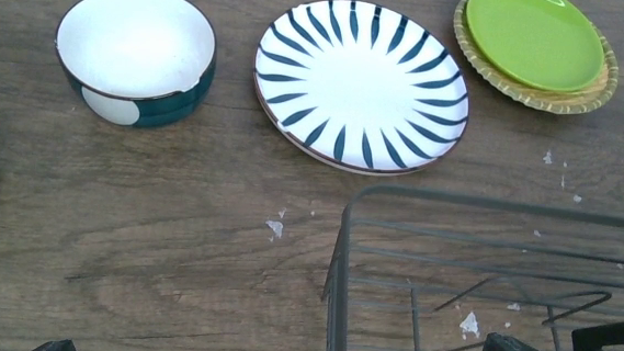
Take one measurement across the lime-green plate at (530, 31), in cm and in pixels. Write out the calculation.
True size ~ 15.1 cm
Edges: (468, 2), (601, 69)
Size in the image = sqrt((601 - 468)**2 + (69 - 2)**2) = 149 px
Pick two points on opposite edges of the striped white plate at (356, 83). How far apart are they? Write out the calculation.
True size ~ 20.0 cm
Edges: (255, 57), (467, 117)
Size in the image = sqrt((467 - 255)**2 + (117 - 57)**2) = 220 px
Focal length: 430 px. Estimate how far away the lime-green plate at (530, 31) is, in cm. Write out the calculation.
Depth = focal length * true size / size in the image = 430 * 15.1 / 149 = 43.6 cm
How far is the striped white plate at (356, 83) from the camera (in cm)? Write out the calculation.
Depth = focal length * true size / size in the image = 430 * 20.0 / 220 = 39.1 cm
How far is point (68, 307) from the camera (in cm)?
28.4
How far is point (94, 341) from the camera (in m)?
0.28
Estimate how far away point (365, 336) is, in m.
0.31
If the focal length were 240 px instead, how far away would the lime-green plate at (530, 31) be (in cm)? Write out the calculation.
Depth = focal length * true size / size in the image = 240 * 15.1 / 149 = 24.3 cm
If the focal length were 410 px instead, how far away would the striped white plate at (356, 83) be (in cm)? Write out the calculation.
Depth = focal length * true size / size in the image = 410 * 20.0 / 220 = 37.3 cm
